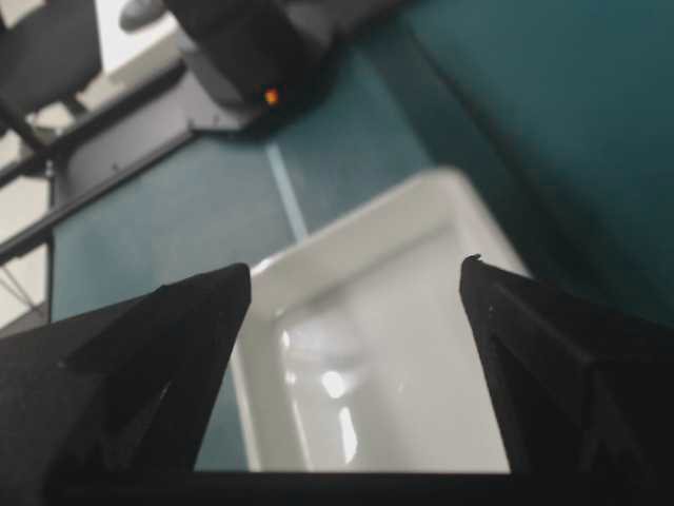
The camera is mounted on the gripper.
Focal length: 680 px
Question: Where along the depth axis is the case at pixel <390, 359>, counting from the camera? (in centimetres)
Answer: 49.6 centimetres

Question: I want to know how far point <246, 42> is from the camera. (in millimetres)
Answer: 678 millimetres

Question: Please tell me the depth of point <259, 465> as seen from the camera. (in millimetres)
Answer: 450 millimetres

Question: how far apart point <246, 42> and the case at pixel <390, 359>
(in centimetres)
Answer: 36.4 centimetres

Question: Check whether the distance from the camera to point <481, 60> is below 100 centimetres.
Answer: yes

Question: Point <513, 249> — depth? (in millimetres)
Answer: 504 millimetres

